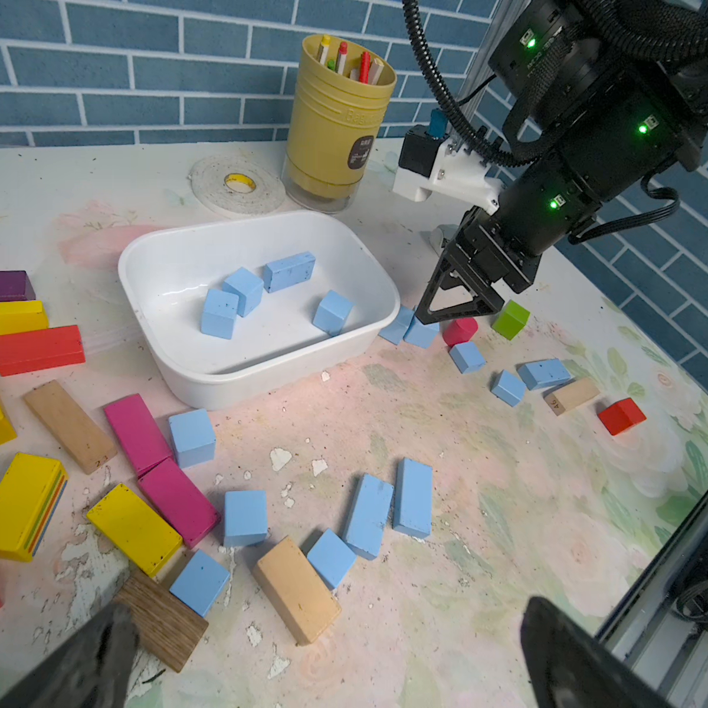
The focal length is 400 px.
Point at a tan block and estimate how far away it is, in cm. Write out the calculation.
Position in the image: (293, 586)
Endpoints: (275, 606), (318, 576)
Size in the image = sqrt((318 - 275)**2 + (606 - 576)**2) = 52 px
Physical size ~ 3.3 cm
Depth = focal length * physical size / size in the image = 400 * 3.3 / 52 = 25.4 cm
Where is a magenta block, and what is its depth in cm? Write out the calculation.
Position in the image: (128, 414)
Endpoints: (121, 399), (154, 464)
Size in the image = sqrt((154 - 121)**2 + (464 - 399)**2) = 73 px
Physical size ~ 5.8 cm
Depth = focal length * physical size / size in the image = 400 * 5.8 / 73 = 31.8 cm
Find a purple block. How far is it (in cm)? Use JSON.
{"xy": [6, 284], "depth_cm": 32.9}
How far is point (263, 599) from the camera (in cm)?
28.2
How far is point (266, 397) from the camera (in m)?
0.369
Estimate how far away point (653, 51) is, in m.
0.216
